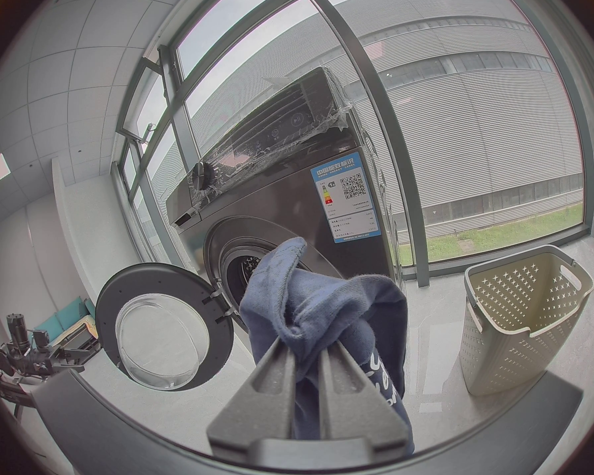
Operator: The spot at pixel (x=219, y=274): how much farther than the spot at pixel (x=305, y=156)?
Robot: By about 26 cm.
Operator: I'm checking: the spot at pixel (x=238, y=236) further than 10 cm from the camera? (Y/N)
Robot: Y
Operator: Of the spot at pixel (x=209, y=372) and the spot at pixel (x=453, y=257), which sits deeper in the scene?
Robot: The spot at pixel (x=453, y=257) sits farther back.
